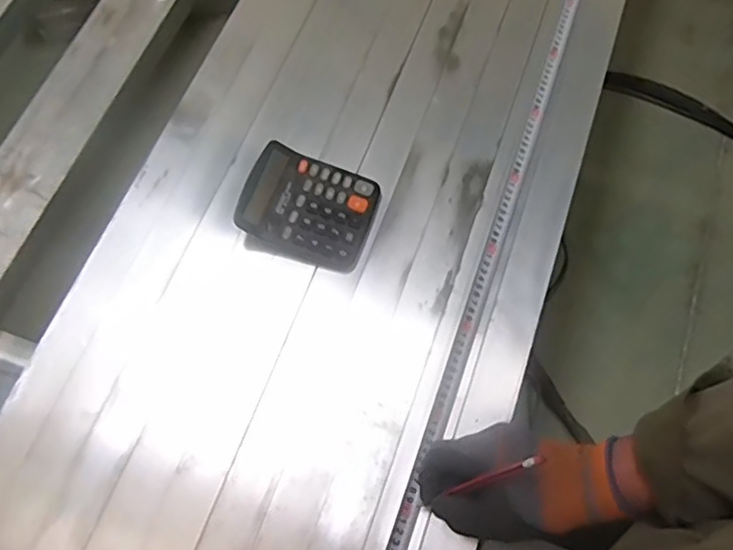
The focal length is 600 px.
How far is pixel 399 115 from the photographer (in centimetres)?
74.4

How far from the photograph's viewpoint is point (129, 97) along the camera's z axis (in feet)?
5.01

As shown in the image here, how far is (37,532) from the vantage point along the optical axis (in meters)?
0.58

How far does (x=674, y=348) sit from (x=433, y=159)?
39.21 inches

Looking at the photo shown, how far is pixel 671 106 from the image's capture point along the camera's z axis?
65.12 inches

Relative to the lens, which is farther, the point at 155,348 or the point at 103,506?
the point at 155,348

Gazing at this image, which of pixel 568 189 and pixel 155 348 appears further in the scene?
pixel 568 189

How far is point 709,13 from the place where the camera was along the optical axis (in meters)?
1.74

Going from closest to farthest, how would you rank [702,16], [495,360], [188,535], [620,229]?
[188,535], [495,360], [620,229], [702,16]

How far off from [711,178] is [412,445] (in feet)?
4.47

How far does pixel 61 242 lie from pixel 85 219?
9.1cm

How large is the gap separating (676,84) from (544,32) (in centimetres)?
108.1

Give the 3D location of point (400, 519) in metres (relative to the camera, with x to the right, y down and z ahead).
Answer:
(0.033, 0.238, 0.582)

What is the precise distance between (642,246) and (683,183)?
216 millimetres

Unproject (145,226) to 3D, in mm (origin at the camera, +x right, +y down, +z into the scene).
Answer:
(-259, -56, 700)

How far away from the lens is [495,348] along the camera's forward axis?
0.65 metres

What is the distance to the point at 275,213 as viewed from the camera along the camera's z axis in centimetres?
67.7

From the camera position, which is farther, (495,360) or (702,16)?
(702,16)

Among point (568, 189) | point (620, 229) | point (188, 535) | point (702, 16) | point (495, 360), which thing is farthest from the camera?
point (702, 16)

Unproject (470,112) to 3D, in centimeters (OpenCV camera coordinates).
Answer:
(13.0, -20.5, 75.4)

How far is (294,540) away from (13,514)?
0.907 feet

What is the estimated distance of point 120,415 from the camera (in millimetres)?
625

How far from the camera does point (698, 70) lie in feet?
5.48
